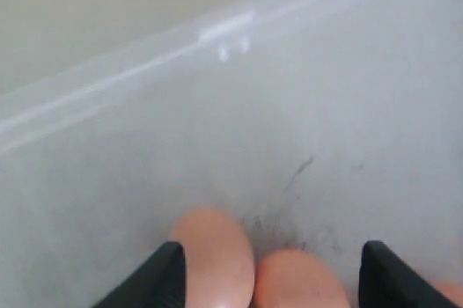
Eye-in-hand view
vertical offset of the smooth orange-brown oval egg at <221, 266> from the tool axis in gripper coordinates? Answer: down by 4.3 cm
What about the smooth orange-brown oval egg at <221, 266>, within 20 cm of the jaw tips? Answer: yes
